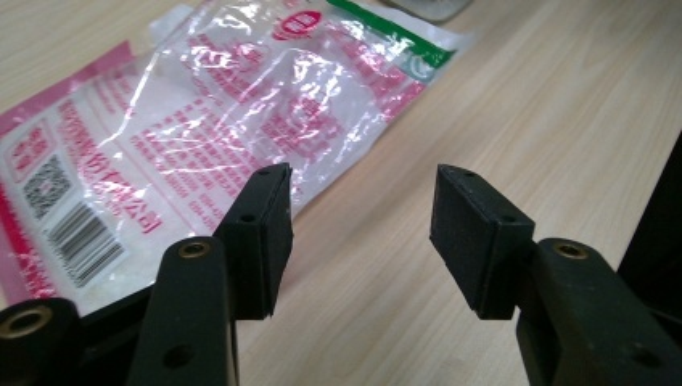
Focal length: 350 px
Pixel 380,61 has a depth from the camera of 16.9 cm.
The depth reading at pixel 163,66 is 15.7 cm.
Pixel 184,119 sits 15.3 cm from the camera.
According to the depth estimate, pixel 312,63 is 16.9 cm from the camera.
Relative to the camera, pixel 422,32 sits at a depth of 17.5 cm.
